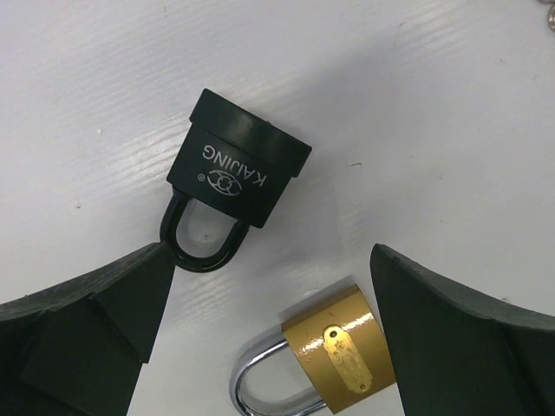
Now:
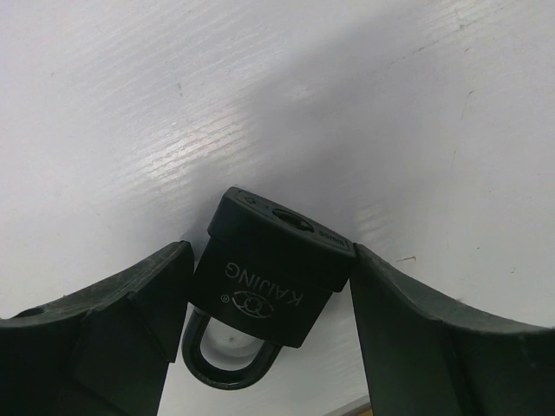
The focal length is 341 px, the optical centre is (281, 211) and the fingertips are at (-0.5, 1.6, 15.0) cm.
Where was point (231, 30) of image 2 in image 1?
out of view
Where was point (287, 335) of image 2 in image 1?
[252, 214]
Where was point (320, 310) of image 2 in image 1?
[280, 193]
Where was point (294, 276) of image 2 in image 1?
[258, 158]
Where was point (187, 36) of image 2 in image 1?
out of view
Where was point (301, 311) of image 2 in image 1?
[264, 192]
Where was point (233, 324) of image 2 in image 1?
[207, 202]
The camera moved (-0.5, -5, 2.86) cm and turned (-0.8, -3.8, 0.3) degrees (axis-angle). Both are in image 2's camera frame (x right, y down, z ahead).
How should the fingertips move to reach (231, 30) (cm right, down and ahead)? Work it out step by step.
In image 1: out of view, so can't triangulate
Estimated depth ≈ 13.1 cm
Right of the camera = (x − centre x) × depth ÷ focal length = (231 − 281) × 13.1 ÷ 341 = -1.9 cm
Down from the camera = (y − centre y) × depth ÷ focal length = (30 − 211) × 13.1 ÷ 341 = -7.0 cm
Offset = (right, down, depth) − fingertips = (-1.9, -7.0, 13.1) − (-0.5, 1.6, 15.0) = (-1.4, -8.6, -1.9) cm
Between the fingers? no
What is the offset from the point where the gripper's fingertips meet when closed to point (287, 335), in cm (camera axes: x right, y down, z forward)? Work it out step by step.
In image 1: (252, 214)
Lens distortion: small
Corrected for the turn = (252, 214) rotated by (0.8, 3.8, -0.3) degrees = (275, 209)
Shift in y = 209 − 335 = -126 px
Pixels from centre = 209 − 211 = -2 px
Depth = (focal length × move down − pixels from centre × move ahead) ÷ shift = (341 × (-5) − (-2) × 2.86) ÷ (-126) = (-1705 − (-5.72)) ÷ (-126) = -1699.28 ÷ (-126) = 13.5 cm
Right of the camera = (x − centre x) × depth ÷ focal length = (287 − 281) × 13.5 ÷ 341 = 0.2 cm
Down from the camera = (y − centre y) × depth ÷ focal length = (335 − 211) × 13.5 ÷ 341 = 4.9 cm
Offset = (right, down, depth) − fingertips = (0.2, 4.9, 13.5) − (-0.5, 1.6, 15.0) = (0.7, 3.3, -1.5) cm
Between the fingers? maybe
